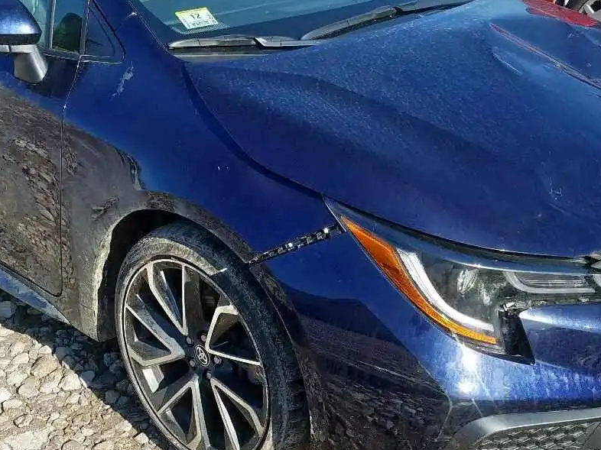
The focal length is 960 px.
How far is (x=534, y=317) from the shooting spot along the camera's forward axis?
2.13 m

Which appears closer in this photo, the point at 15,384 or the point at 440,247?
the point at 440,247

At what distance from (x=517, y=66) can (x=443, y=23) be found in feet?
1.13

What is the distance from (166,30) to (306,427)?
3.79ft

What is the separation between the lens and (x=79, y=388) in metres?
3.16

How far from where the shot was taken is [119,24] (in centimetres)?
266

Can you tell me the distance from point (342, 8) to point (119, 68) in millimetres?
781

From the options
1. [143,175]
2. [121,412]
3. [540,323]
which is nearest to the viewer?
[540,323]

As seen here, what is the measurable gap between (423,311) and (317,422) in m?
0.42

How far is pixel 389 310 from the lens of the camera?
2.14m

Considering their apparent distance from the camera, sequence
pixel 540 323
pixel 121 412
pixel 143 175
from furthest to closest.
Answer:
1. pixel 121 412
2. pixel 143 175
3. pixel 540 323

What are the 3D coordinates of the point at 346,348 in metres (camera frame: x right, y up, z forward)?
(0.10, -0.28, 2.19)

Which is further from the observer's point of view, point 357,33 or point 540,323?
point 357,33

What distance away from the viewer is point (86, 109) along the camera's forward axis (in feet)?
8.75

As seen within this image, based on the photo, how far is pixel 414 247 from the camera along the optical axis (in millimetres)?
2157

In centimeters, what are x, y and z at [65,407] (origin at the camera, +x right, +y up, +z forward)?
(-76, -59, 307)

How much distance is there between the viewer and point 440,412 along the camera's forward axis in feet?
6.94

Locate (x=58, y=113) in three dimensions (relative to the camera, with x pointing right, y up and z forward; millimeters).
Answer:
(-706, 325, 2736)

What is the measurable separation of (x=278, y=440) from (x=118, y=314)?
2.19 ft

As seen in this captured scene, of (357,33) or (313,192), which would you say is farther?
(357,33)

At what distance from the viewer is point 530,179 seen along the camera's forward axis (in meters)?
2.28

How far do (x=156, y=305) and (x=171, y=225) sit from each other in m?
0.30

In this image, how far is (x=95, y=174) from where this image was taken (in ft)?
8.72
